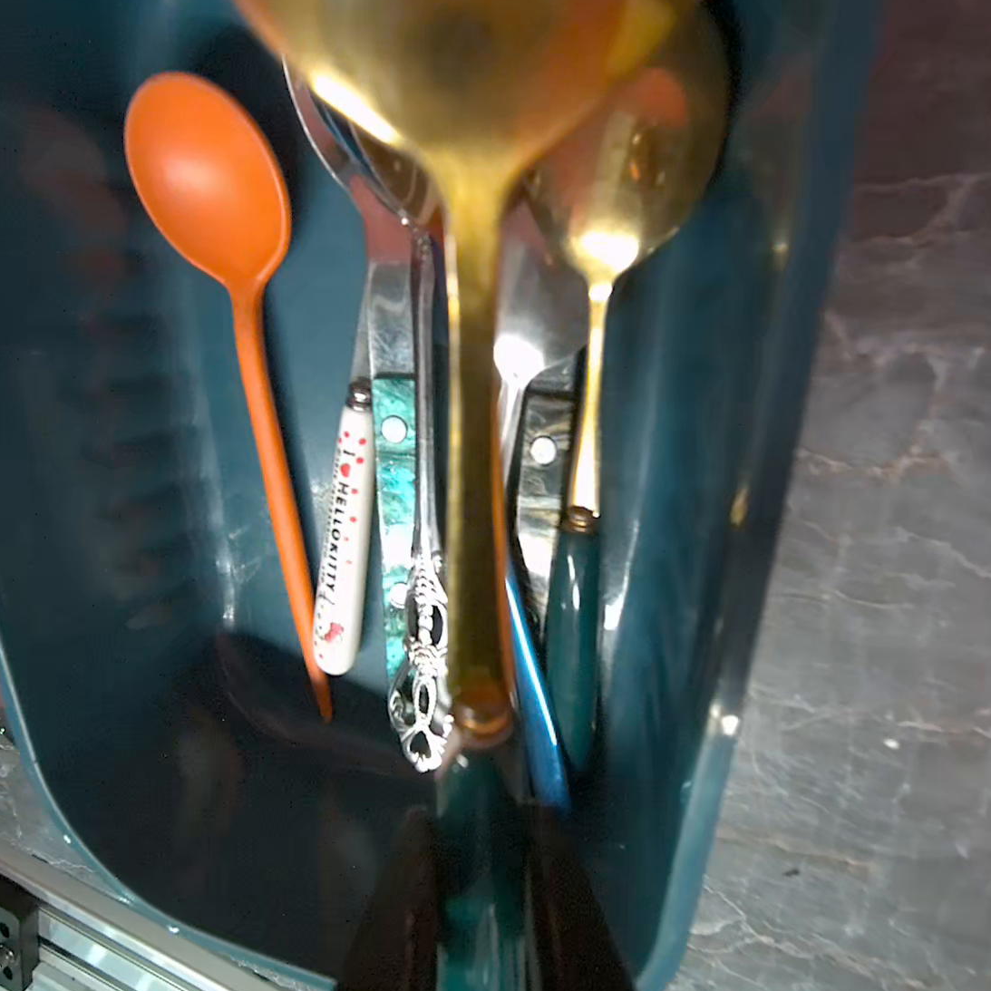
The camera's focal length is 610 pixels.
How much do the fingers need to go left or right to get in line with the storage box located at x=36, y=362?

Left 4.1 inches

Project the fingertip-to-storage box located at x=36, y=362 vector onto the approach axis: how long is it?

3.0 inches

What vertical jog, in the gripper frame, puts the fingertips in line with the storage box located at x=36, y=362?

Up 2.0 inches

